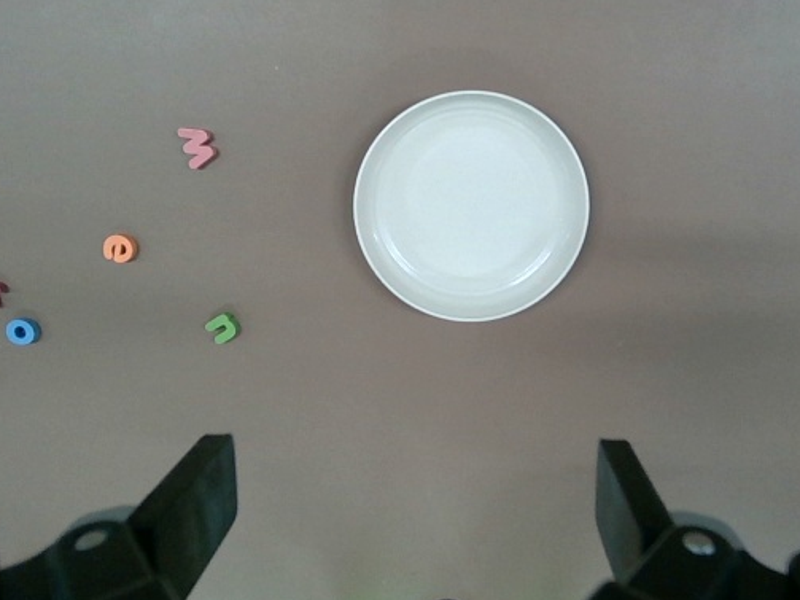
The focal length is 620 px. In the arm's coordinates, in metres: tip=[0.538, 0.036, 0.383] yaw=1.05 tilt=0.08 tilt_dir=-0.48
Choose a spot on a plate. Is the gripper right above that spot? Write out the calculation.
Plate: pixel (469, 206)
Where the gripper would land: (443, 211)
Error right in the image ≈ 0.023 m
Error up in the image ≈ 0.004 m
Image right, in the arm's axes = (cos(yaw), sin(yaw)) = (cos(1.05), sin(1.05)) = (0.498, 0.867)
Image up, in the arm's axes = (-sin(yaw), cos(yaw)) = (-0.867, 0.498)
Move = error right × image right + error up × image up = 0.023 × (0.498, 0.867) + 0.004 × (-0.867, 0.498) = (0.008, 0.022) m
New position = tip + move = (0.538, 0.036) + (0.008, 0.022) = (0.546, 0.058) m
Distance to move = √(0.008² + 0.022²) = 0.023 m
Lined up (within 0.02 m)? 0.023 ≥ 0.02, so no
